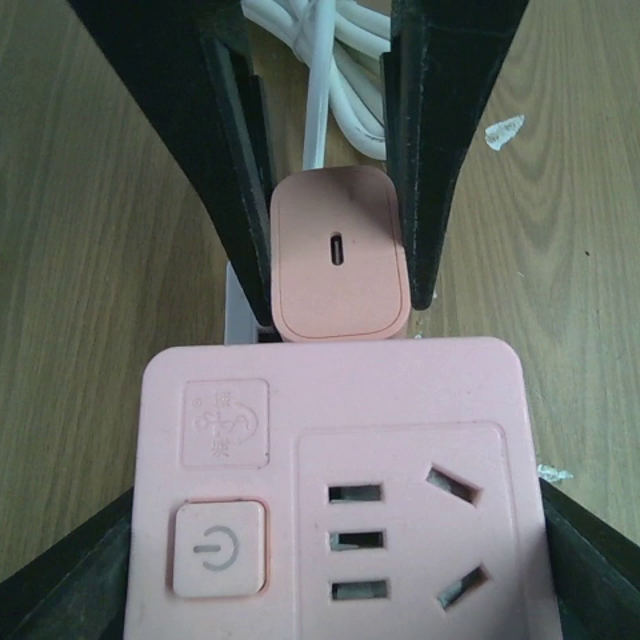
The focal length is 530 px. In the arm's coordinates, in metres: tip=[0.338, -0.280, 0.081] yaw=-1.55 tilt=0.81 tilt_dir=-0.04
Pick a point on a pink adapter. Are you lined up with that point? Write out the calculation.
Pink adapter: at (334, 490)
Spot straight below the gripper: (346, 513)
Error right in the picture ≈ -0.003 m
Error up in the picture ≈ 0.002 m
Picture right, in the arm's axes = (cos(yaw), sin(yaw)) = (cos(-1.55), sin(-1.55)) = (0.021, -1.000)
Picture up, in the arm's axes = (-sin(yaw), cos(yaw)) = (1.000, 0.021)
Move = error right × picture right + error up × picture up = -0.003 × (0.021, -1.000) + 0.002 × (1.000, 0.021) = (0.002, 0.003) m
Goal = tip + move = (0.338, -0.280) + (0.002, 0.003) = (0.340, -0.277) m
Distance to move = √(0.002² + 0.003²) = 0.004 m
Lined up (within 0.02 m)? 0.004 < 0.02, so yes
